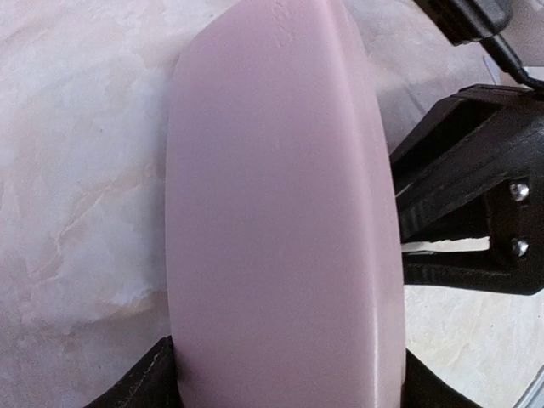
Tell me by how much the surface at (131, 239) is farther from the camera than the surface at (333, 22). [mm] 38
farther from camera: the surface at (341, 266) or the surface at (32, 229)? surface at (32, 229)
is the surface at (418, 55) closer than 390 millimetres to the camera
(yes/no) Yes.
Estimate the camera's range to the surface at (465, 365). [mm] 129
